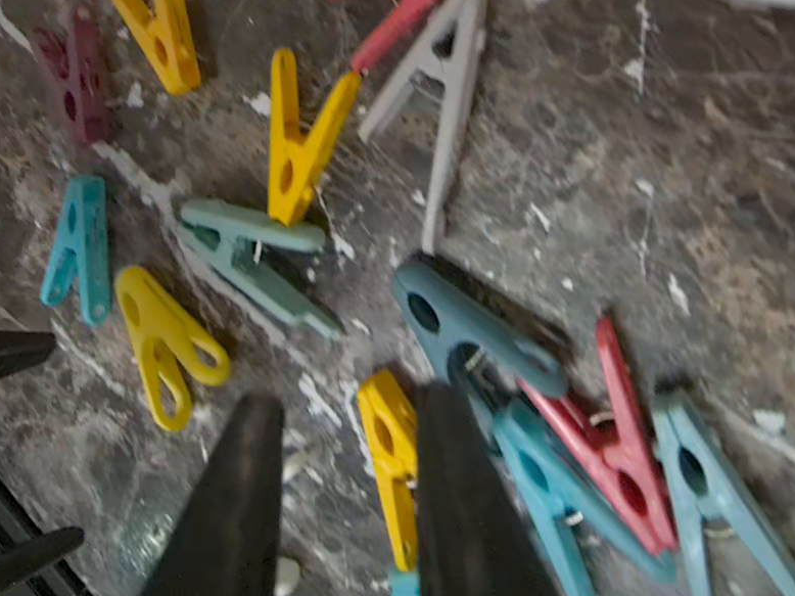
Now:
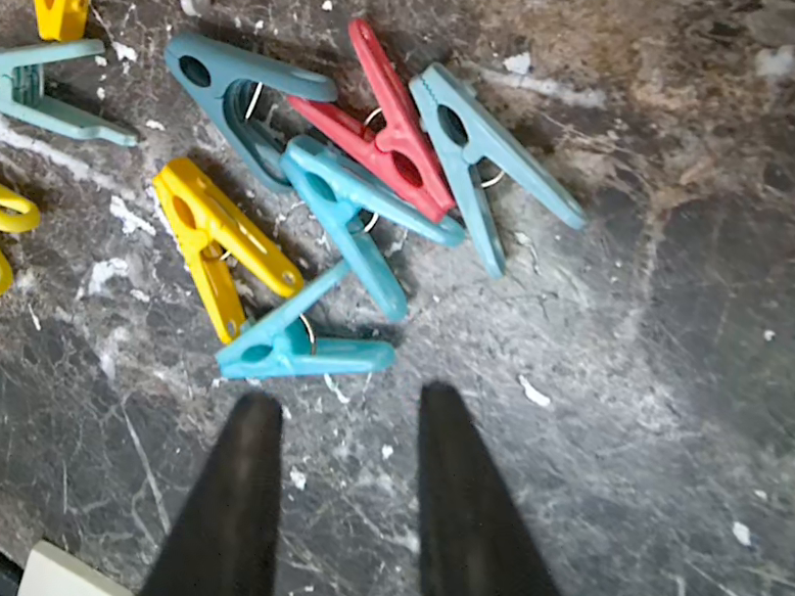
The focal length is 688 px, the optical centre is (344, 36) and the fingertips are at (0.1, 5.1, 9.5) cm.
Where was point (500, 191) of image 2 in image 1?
[723, 538]
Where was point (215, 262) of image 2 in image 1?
[402, 487]
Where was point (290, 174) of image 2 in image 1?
[502, 443]
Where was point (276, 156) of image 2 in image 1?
[487, 416]
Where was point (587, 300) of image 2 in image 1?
out of view
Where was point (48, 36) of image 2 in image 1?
[276, 217]
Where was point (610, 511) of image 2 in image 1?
out of view
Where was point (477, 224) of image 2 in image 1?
[699, 577]
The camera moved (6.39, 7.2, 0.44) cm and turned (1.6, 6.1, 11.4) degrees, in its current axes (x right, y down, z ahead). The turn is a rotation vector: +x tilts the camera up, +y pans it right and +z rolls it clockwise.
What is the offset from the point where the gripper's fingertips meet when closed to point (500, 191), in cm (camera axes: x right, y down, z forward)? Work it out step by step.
Match in image 1: (723, 538)
Lens distortion: small, but non-square pixels can throw off triangulation
Estimated depth ≈ 19.4 cm
Right of the camera ≈ 4.4 cm
Down from the camera ≈ 4.1 cm
From the fingertips = (right, down, depth) − fingertips = (4.4, 4.1, 19.4) − (0.1, 5.1, 9.5) = (4.3, -1.0, 9.9) cm
Is that point where the fingertips would close? no
